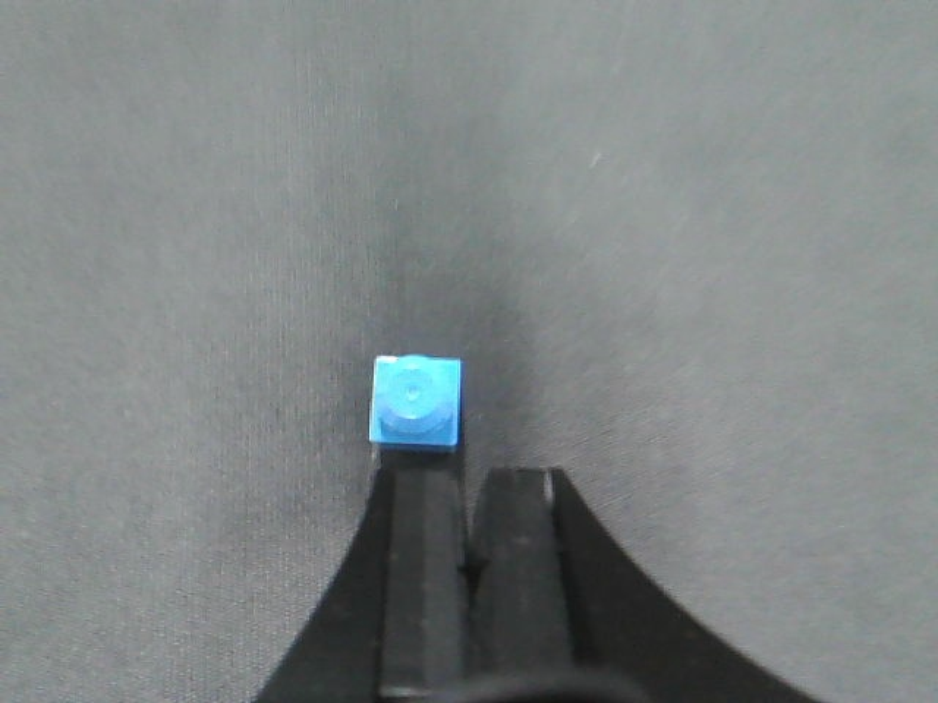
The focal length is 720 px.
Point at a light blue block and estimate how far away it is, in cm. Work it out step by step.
Location: (415, 391)
Opposite edges: (412, 450), (418, 356)
Span in the image = √((418 - 412)² + (450 - 356)²) = 94 px
Physical span ≈ 3.4 cm
Depth = focal length × physical span / span in the image = 720 × 3.4 / 94 = 26.0 cm
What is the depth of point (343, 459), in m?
0.294
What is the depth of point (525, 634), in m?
0.082
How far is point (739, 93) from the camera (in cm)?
34.6
